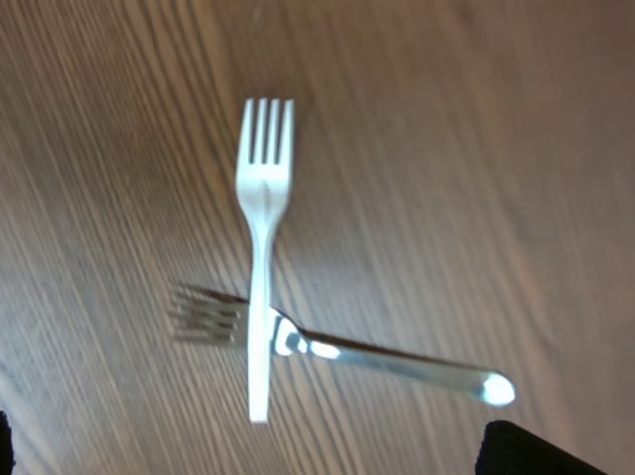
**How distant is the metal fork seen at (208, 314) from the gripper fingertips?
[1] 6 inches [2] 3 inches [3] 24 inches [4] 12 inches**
1

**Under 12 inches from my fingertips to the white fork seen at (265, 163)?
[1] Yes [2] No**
1

